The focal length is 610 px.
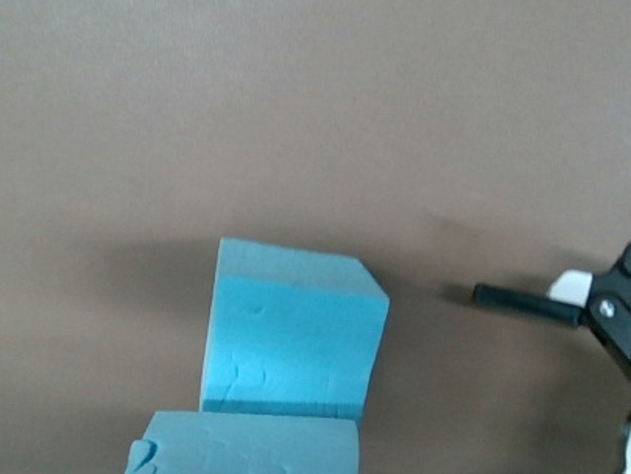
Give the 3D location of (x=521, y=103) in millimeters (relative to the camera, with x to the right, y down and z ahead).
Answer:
(83, -54, 256)

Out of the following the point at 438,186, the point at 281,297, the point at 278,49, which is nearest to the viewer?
the point at 281,297

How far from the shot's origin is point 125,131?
23.6 cm

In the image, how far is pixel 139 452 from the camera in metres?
0.149

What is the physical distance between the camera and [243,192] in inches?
9.73

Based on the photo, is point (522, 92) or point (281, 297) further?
point (522, 92)

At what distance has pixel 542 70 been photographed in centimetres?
25.4

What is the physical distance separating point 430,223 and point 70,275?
0.500ft

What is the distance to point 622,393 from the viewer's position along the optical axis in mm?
294

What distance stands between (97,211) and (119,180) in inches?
0.62

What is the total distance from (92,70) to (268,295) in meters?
0.116

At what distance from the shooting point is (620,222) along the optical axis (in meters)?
0.274

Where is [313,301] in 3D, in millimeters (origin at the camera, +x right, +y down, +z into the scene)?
(-1, 20, 187)

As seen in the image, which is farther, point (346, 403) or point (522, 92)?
point (522, 92)

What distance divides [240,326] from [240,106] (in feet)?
0.317

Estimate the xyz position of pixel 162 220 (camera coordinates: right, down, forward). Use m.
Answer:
(-0.063, -0.006, 0.245)

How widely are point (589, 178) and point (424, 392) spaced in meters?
0.118

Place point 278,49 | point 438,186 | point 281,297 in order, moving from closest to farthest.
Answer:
1. point 281,297
2. point 278,49
3. point 438,186

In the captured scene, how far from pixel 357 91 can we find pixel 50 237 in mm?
136

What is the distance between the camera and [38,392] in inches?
9.92

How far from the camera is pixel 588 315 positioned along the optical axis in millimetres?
222

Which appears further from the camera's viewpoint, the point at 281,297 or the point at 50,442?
the point at 50,442

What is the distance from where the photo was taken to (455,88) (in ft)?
0.822
